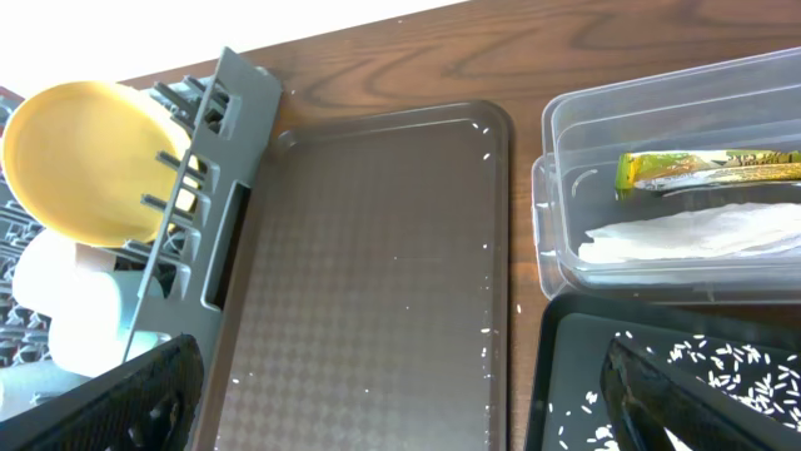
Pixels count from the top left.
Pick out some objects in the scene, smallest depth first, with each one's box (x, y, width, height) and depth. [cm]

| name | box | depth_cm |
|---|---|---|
| clear plastic container | [532, 48, 269, 254] | 27.8 |
| white tissue | [578, 203, 223, 60] | 28.3 |
| black tray | [526, 294, 275, 157] | 30.5 |
| green snack packet | [616, 149, 185, 49] | 31.6 |
| white cup | [49, 271, 115, 106] | 39.1 |
| brown plastic tray | [195, 101, 314, 350] | 39.7 |
| yellow bowl | [3, 81, 187, 166] | 43.1 |
| white cup | [13, 229, 102, 88] | 45.4 |
| gray dish rack | [0, 48, 283, 332] | 48.1 |

